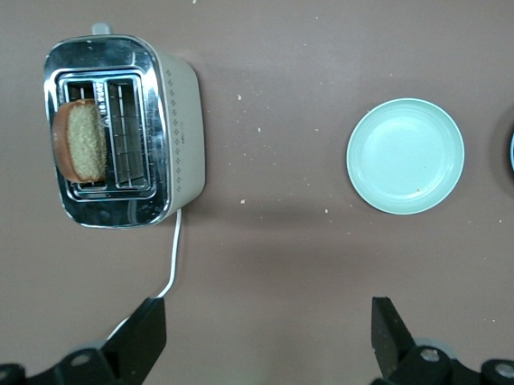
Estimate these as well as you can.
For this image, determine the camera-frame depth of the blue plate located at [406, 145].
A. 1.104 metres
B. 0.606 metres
B
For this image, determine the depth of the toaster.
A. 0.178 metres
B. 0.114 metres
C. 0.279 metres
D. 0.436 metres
D
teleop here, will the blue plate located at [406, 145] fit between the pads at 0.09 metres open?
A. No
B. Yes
A
